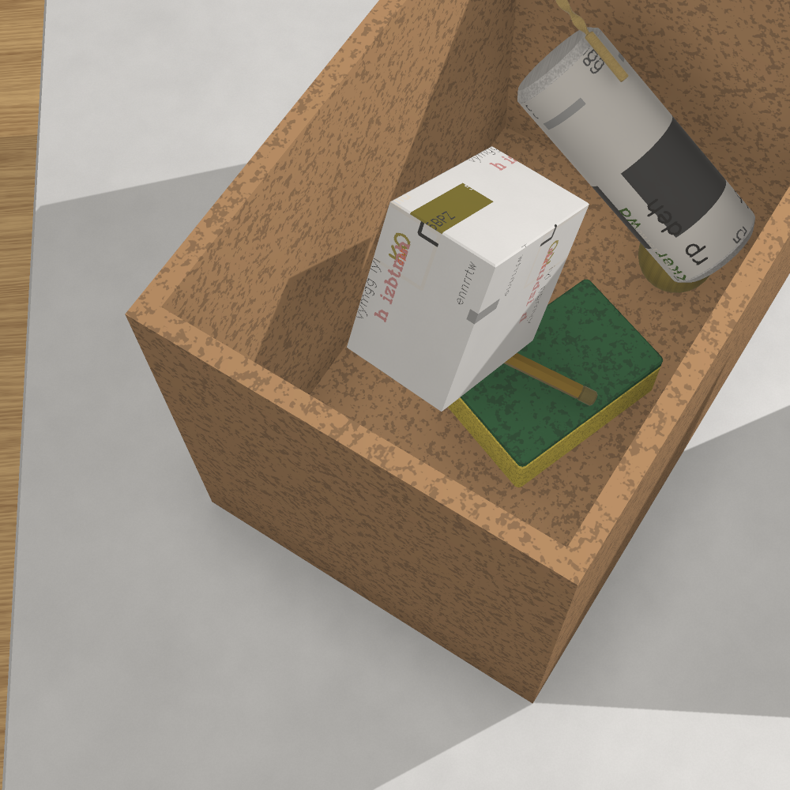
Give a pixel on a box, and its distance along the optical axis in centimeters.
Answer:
[464,274], 57.2 centimeters

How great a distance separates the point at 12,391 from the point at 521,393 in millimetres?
1189

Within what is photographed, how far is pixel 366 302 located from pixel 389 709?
207mm

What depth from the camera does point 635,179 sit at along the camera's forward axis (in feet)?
2.127

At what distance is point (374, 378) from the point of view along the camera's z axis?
0.730 meters

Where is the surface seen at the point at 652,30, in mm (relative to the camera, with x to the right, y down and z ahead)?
(128, -181, 651)

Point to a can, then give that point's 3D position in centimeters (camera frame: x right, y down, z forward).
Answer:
(637, 159), at (11.9, -11.6, 64.4)

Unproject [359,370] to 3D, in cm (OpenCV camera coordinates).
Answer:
(-2.0, -1.3, 73.2)

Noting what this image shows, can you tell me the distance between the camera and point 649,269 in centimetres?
72.3

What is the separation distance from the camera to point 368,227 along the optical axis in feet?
2.197

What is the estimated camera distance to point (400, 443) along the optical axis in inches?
28.08

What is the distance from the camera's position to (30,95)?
75.50 inches

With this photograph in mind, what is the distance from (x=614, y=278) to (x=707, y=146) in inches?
3.67

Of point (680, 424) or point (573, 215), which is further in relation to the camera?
point (573, 215)

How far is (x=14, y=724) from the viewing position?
660 mm

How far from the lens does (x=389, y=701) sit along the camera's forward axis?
660 mm

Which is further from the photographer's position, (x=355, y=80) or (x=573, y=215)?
(x=573, y=215)

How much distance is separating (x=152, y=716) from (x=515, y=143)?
15.43 inches

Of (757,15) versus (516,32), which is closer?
(757,15)
